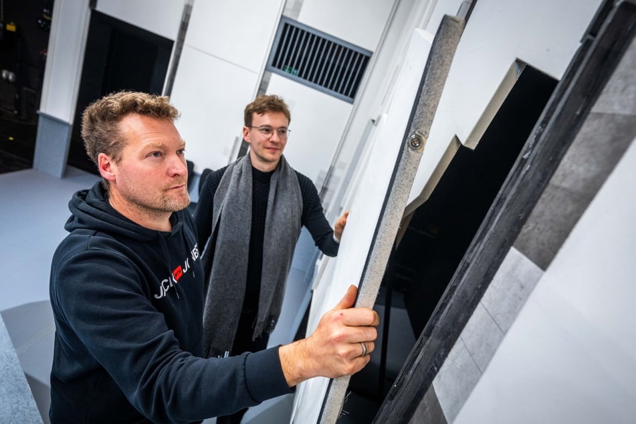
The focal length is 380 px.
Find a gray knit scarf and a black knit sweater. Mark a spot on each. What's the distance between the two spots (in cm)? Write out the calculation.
Gray knit scarf: pixel (239, 246), depth: about 148.6 cm
Black knit sweater: pixel (258, 223), depth: about 155.7 cm
Difference in the image plane: about 10.8 cm
Depth difference = 155.7 - 148.6 = 7.1 cm
Total distance = sqrt(difference in the image plane^2 + depth difference^2) = sqrt(10.8^2 + 7.1^2) = 12.9 cm
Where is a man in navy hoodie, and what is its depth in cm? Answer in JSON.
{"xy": [159, 292], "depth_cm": 97.9}
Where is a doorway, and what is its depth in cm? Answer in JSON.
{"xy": [116, 70], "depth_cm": 300.8}
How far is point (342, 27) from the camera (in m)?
2.512
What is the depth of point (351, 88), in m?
2.627
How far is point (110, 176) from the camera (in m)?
1.042
